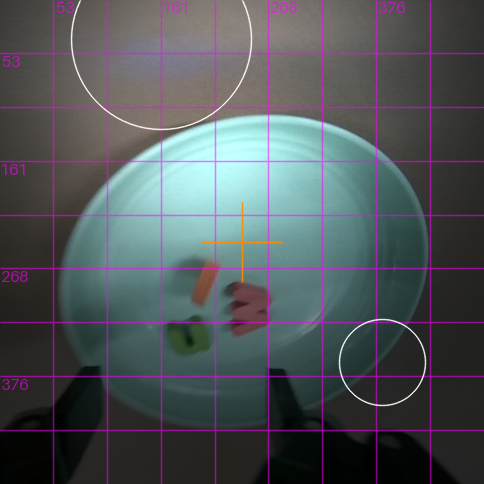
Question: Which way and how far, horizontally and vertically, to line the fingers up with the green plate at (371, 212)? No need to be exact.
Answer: right: 99 mm, up: 71 mm

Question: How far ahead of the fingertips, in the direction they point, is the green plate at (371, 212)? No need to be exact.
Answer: approx. 57 mm

